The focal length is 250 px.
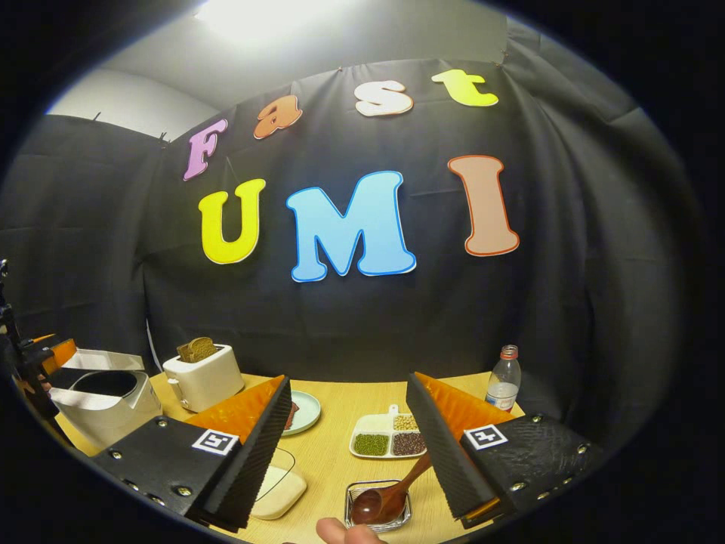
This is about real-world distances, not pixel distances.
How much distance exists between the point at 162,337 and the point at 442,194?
125.8 centimetres

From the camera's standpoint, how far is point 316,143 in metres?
0.64

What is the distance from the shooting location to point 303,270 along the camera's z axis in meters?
0.65

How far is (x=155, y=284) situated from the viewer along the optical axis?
2.580 ft

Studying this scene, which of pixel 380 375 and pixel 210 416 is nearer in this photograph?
pixel 210 416

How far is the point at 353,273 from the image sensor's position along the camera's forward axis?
0.62 meters

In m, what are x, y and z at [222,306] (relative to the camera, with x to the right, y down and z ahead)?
(-0.473, 0.132, 0.715)

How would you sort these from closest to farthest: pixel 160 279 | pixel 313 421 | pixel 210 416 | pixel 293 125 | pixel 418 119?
pixel 210 416
pixel 313 421
pixel 418 119
pixel 293 125
pixel 160 279

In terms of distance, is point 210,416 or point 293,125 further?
point 293,125

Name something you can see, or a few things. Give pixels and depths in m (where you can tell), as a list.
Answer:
- wooden table [328,454]: 0.335 m
- green plate [304,412]: 0.484 m
- wire chopstick holder [408,513]
- water bottle [504,387]
- rice cooker [102,404]

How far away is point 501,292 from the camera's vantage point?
535mm

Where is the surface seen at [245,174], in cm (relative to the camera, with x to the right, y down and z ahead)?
(-39.4, -38.2, 69.7)

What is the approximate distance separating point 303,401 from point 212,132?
3.965 feet

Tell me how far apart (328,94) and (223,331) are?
1.03 meters

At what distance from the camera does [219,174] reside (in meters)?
0.72

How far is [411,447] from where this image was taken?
336 millimetres

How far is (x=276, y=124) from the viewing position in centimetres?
67.7

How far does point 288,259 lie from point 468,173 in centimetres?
56.0
